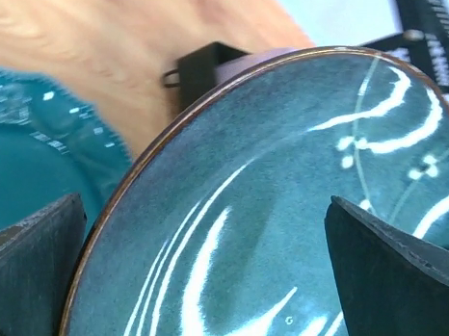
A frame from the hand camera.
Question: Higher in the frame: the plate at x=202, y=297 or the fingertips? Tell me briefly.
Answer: The fingertips are higher in the frame.

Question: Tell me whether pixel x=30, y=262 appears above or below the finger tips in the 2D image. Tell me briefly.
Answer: Pixel x=30, y=262 appears below the finger tips in the 2D image.

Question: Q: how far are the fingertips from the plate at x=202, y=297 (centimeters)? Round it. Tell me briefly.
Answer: Measured at the fingertips, my distance to the plate at x=202, y=297 is 4cm.

